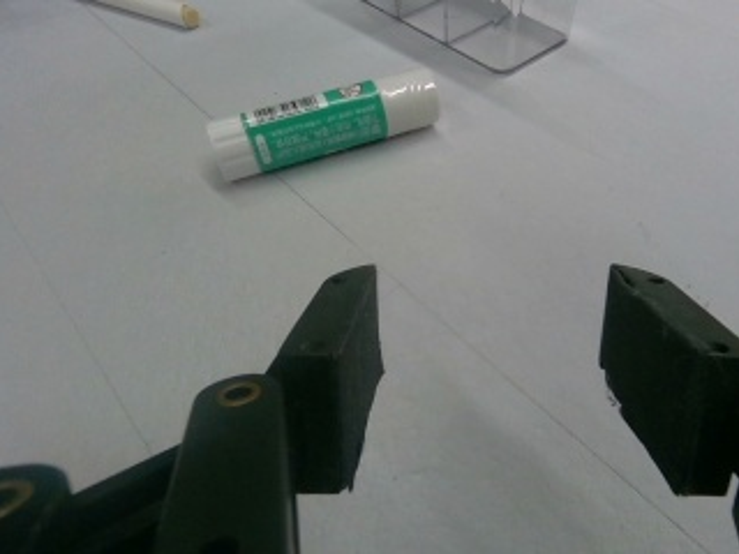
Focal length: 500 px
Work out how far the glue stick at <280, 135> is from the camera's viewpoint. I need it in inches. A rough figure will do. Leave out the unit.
8

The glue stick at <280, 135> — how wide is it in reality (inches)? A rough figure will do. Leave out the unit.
1

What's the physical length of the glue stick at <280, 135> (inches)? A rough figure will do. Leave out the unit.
4

